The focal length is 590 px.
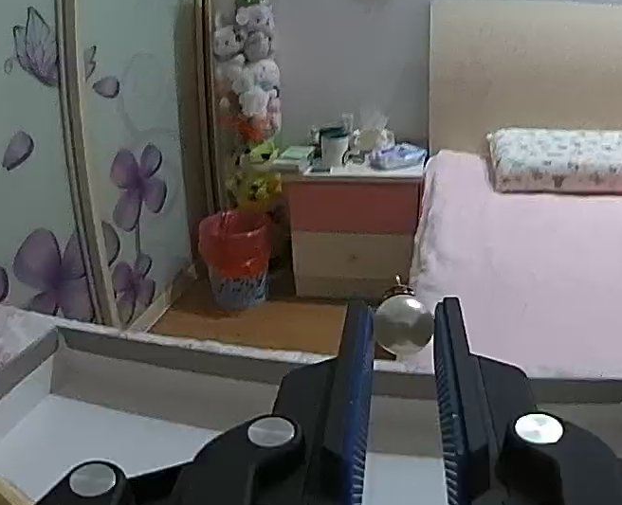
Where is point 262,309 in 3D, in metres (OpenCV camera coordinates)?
(-0.171, 0.198, 2.032)

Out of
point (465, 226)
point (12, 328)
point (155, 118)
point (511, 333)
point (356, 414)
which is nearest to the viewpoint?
point (356, 414)

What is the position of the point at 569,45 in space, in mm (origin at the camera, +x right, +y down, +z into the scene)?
(901, -722, 1824)

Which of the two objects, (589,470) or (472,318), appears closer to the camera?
(589,470)

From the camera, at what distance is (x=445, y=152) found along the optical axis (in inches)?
80.06

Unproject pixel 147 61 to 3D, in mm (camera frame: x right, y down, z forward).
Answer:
(-558, -612, 1820)

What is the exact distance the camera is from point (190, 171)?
2.215 meters

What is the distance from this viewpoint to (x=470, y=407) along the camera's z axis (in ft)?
0.281

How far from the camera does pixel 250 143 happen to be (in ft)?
6.932

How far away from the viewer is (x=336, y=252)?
1.995 meters

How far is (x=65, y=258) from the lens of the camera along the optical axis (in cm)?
153.8

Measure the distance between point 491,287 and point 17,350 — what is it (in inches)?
36.58

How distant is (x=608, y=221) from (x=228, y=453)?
152.0 centimetres

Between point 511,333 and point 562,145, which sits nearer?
point 511,333

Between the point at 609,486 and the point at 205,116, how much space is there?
236.2 cm

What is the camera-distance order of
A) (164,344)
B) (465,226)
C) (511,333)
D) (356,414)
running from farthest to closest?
(465,226) → (511,333) → (164,344) → (356,414)

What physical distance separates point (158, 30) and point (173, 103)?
277mm

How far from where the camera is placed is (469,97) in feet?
6.477

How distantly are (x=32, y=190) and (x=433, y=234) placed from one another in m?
1.019

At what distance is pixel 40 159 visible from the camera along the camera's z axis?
1400 millimetres

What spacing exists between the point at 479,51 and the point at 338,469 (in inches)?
81.37

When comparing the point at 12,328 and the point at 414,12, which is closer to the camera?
the point at 12,328

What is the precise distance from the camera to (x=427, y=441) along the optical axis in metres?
0.277
